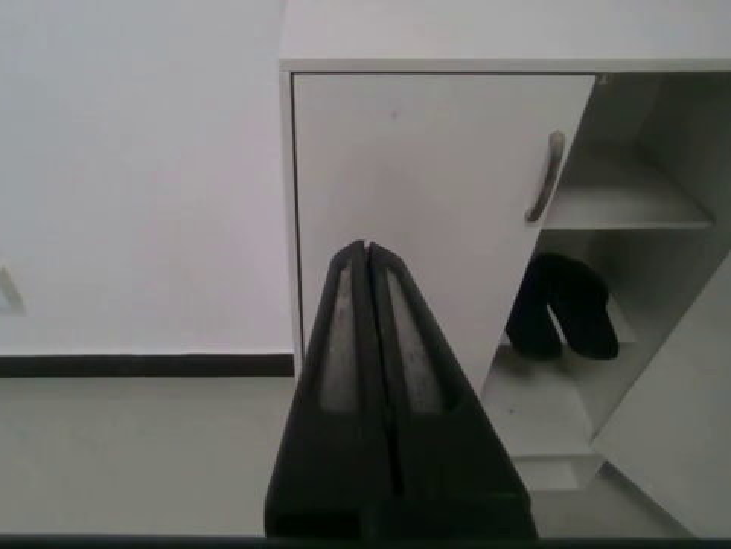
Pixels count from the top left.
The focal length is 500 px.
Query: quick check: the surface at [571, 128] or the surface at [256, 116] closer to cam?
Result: surface at [571, 128]
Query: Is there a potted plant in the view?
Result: No, there is no potted plant in view.
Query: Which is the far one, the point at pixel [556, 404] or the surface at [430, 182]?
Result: point at pixel [556, 404]
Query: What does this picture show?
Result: A dark gripper with its jaws together points toward a white cabinet with a curved metal handle, an open side with shelves, and a pair of dark slipper-like items on one of them.
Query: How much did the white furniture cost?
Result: I can't tell its price from a photo.
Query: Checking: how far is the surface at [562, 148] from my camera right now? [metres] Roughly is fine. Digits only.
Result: 0.42
